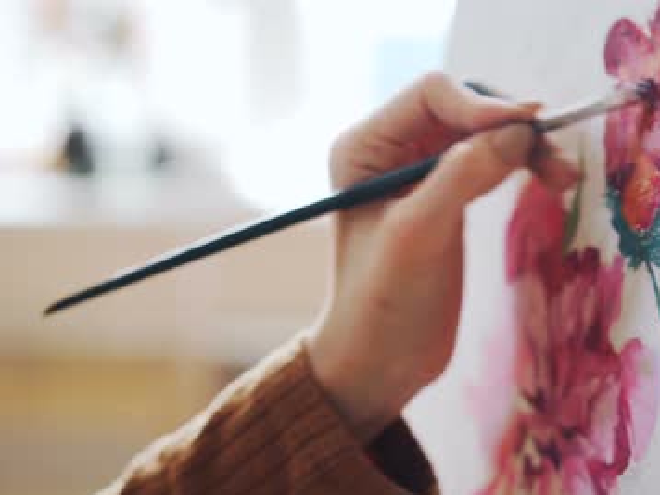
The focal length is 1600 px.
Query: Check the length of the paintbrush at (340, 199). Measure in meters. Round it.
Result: It's about 0.23 m long.
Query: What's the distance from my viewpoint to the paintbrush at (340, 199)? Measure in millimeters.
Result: That's 568 mm.
